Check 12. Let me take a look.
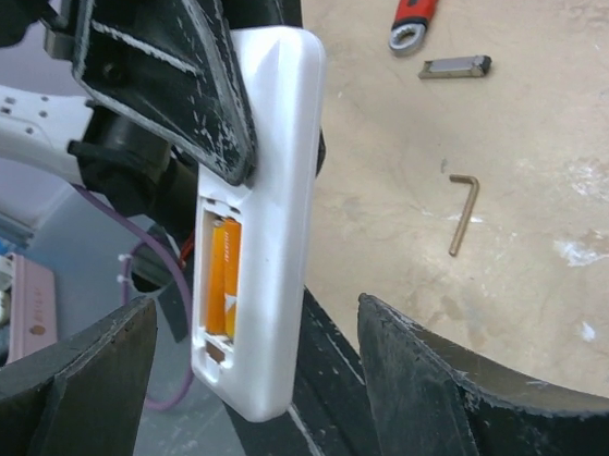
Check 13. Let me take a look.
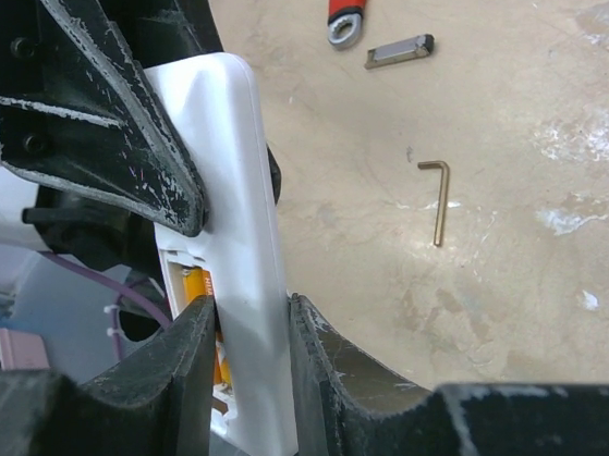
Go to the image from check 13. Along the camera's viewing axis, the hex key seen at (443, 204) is 33 cm out.
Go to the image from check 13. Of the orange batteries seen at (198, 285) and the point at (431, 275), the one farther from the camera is the point at (431, 275).
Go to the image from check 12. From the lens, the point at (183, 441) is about 37 cm away.
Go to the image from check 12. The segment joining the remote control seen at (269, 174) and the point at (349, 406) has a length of 23 cm.
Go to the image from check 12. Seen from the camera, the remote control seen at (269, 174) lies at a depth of 14 cm.
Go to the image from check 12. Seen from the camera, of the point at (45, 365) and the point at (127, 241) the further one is the point at (127, 241).
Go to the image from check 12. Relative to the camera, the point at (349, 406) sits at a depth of 32 cm.
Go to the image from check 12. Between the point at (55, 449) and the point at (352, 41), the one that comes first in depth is the point at (55, 449).
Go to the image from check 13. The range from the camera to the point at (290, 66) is 47 cm.
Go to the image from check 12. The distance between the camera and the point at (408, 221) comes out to 36 cm.
